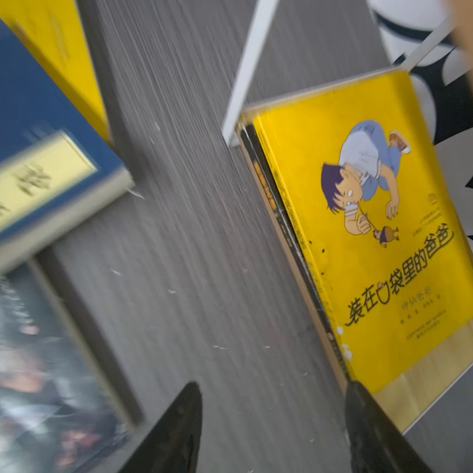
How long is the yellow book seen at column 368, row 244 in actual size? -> Approximately 0.218 metres
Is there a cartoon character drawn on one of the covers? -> Yes, a cartoon figure with dark hair and blue overalls is drawn on a yellow cover.
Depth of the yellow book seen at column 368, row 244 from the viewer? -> Approximately 0.223 metres
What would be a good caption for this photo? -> A gripper hovers over books scattered on a grey wood-grain surface.
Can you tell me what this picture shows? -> It shows several books on a grey wood-grain surface, including a bright yellow one with a cartoon figure and Chinese writing on its cover, with the dark tips of a gripper at the bottom edge.
